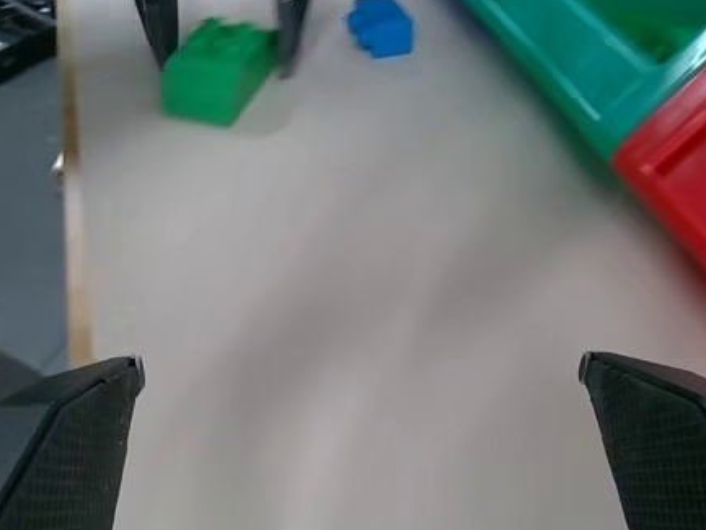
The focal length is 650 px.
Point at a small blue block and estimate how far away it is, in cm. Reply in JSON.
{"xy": [382, 26], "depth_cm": 28.7}
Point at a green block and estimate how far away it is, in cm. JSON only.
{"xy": [225, 59], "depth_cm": 25.4}
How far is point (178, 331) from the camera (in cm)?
19.4
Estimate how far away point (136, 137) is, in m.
0.258
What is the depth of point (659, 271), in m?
0.203
